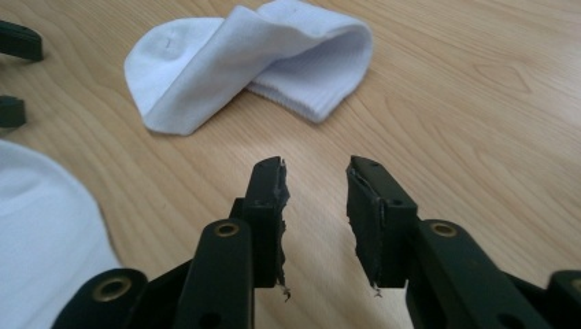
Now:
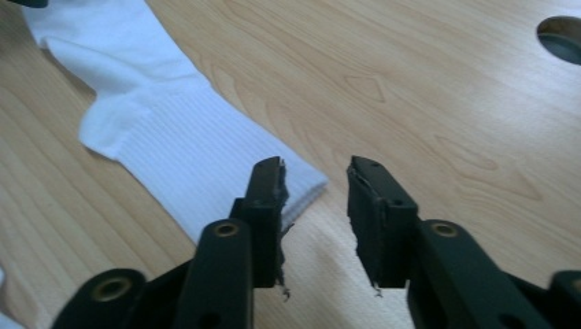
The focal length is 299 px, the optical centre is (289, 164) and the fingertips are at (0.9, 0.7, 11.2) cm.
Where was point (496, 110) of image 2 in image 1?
out of view
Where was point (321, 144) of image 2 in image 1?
[459, 142]
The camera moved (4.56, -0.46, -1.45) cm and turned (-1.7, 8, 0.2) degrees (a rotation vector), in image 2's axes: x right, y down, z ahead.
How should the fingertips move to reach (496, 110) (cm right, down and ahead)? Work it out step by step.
In image 1: out of view, so can't triangulate
Depth by eye ≈ 18.3 cm
Right of the camera = (x - centre x) * depth / focal length = (496 - 289) * 18.3 / 299 = 12.7 cm
Down from the camera = (y - centre y) * depth / focal length = (110 - 164) * 18.3 / 299 = -3.3 cm
Offset = (right, down, depth) - fingertips = (12.7, -3.3, 18.3) - (0.9, 0.7, 11.2) = (11.8, -4.0, 7.1) cm
Between the fingers? no
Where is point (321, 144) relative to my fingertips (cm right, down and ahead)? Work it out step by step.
In image 1: (459, 142)
Lens distortion: small
Without the rotation = (459, 142) rotated by (1.7, -8, -0.2) degrees = (408, 134)
Parallax in x = 408 - 321 = 87 px
Pixels from centre = 408 - 289 = 119 px
Depth = (focal length * move right - pixels from centre * move ahead) / parallax = (299 * 4.56 - 119 * (-1.45)) / 87 = (1363.44 - (-172.55)) / 87 = 1535.99 / 87 = 17.7 cm
Right of the camera = (x - centre x) * depth / focal length = (321 - 289) * 17.7 / 299 = 1.9 cm
Down from the camera = (y - centre y) * depth / focal length = (144 - 164) * 17.7 / 299 = -1.2 cm
Offset = (right, down, depth) - fingertips = (1.9, -1.2, 17.7) - (0.9, 0.7, 11.2) = (1.0, -1.9, 6.5) cm
Between the fingers? no
